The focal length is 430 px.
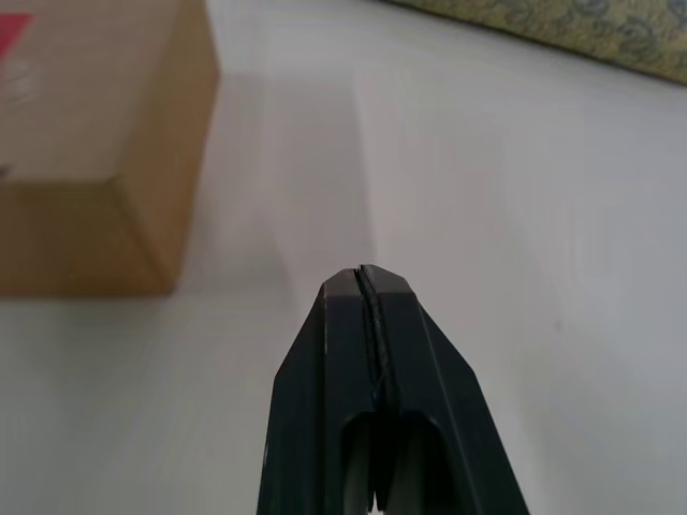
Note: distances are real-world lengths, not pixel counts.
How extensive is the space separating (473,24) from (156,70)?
255 millimetres

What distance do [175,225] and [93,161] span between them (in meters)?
0.050

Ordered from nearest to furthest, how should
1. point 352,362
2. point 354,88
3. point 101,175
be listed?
1. point 352,362
2. point 101,175
3. point 354,88

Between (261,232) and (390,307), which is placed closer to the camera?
(390,307)

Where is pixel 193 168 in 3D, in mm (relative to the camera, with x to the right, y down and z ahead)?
(-65, -40, 194)

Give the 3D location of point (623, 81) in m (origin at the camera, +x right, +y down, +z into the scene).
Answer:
(0.187, -0.114, 0.271)

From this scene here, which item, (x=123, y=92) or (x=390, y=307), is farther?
(x=123, y=92)

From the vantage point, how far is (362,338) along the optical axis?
0.218 feet

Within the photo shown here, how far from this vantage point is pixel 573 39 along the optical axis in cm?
26.4

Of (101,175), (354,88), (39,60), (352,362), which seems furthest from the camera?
(354,88)

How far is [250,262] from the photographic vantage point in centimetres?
17.5

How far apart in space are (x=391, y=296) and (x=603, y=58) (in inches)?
11.34

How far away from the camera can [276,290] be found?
6.58 inches

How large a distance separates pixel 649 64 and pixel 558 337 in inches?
8.28

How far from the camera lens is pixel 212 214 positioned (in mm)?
192

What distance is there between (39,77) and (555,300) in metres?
0.206

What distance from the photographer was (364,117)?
0.238 m

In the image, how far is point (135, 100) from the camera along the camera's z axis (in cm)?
13.4

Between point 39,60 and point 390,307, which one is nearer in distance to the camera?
point 390,307

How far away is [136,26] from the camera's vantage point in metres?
0.163

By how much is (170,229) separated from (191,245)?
21mm

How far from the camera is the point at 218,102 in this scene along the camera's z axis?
0.801 feet

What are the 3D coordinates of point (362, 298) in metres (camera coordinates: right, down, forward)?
(0.005, 0.008, 0.076)
